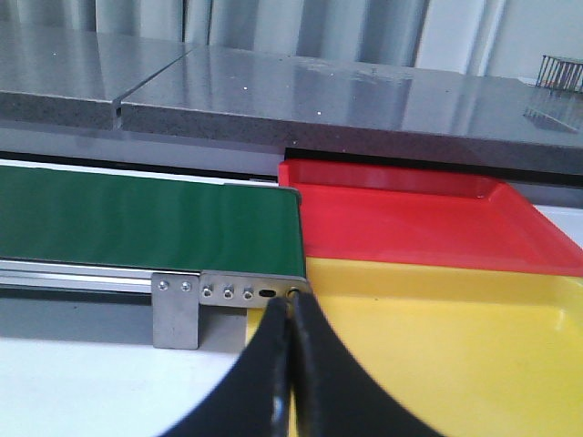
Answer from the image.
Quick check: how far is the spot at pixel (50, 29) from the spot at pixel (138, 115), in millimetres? 668
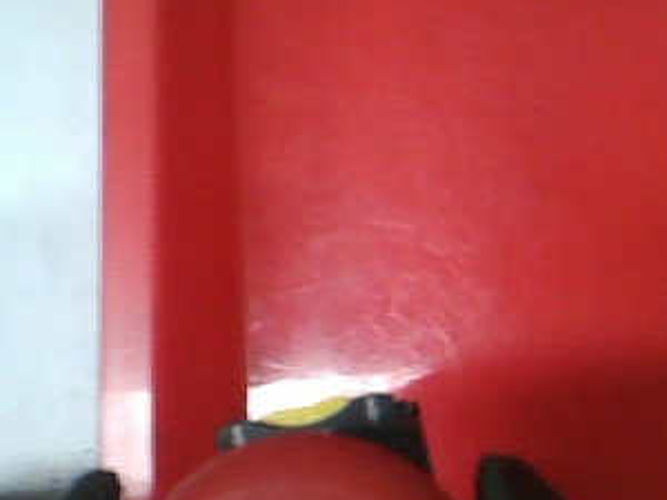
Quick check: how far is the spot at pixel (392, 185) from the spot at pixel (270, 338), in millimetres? 47
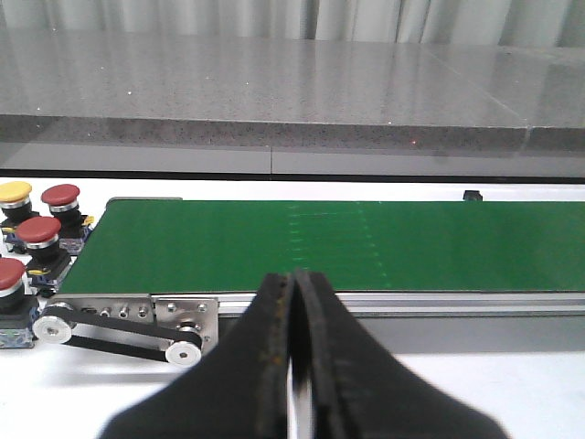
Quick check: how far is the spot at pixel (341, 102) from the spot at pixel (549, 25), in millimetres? 864
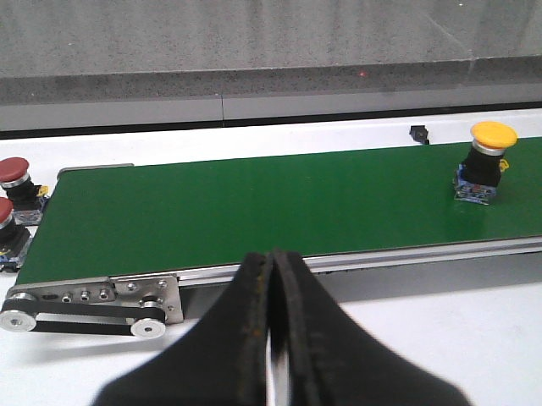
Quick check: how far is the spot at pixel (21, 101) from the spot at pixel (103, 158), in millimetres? 139
